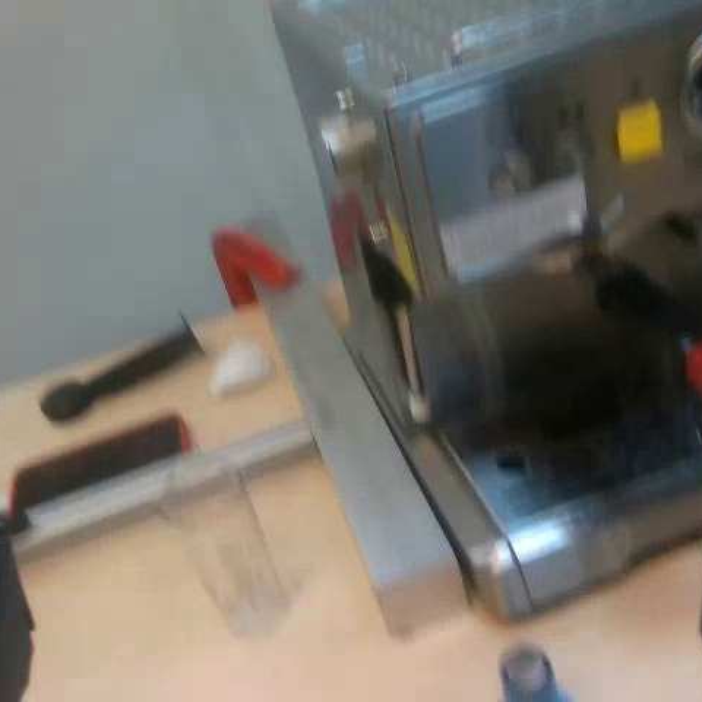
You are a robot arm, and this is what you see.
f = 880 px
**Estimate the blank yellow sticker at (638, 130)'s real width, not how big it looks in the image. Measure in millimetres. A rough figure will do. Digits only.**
22

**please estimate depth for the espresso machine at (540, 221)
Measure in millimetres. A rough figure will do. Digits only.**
406

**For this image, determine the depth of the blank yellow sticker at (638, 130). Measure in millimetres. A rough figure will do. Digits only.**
391

